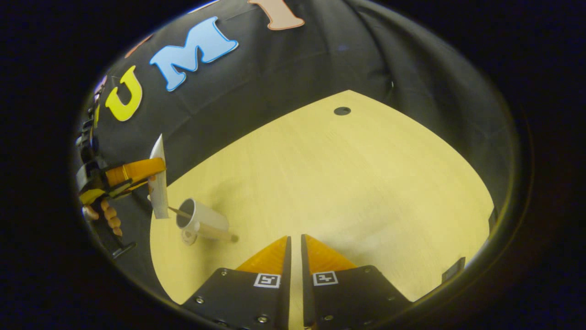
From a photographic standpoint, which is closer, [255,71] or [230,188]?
[230,188]

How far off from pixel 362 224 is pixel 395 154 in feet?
0.608

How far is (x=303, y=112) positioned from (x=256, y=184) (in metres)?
0.345

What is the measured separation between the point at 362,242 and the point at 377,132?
29.0cm

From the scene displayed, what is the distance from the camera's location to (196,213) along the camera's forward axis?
224 mm

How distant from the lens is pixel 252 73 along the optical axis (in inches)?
17.44

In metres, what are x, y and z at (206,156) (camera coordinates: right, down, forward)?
(-0.453, -0.075, 0.667)

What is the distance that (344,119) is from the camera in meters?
0.390

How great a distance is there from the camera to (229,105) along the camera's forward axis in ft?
1.711

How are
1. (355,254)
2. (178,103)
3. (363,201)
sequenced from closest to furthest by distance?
(355,254) < (363,201) < (178,103)

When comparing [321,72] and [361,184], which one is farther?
[321,72]

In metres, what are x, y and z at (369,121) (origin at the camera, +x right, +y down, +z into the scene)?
(0.211, -0.148, 0.351)

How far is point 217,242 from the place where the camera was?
0.278m

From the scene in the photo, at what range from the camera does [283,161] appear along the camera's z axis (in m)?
0.376

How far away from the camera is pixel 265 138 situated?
1.585ft

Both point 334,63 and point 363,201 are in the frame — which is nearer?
point 363,201

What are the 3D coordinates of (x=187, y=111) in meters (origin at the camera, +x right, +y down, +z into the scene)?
(-0.468, -0.286, 0.476)

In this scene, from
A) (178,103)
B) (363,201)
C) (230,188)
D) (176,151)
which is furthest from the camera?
(176,151)

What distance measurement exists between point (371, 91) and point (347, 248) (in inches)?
26.83

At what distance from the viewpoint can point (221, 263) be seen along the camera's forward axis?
0.773 ft

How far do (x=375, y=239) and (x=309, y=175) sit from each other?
0.198 m

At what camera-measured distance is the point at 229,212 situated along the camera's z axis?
327 mm

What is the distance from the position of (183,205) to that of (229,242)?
14.2 cm
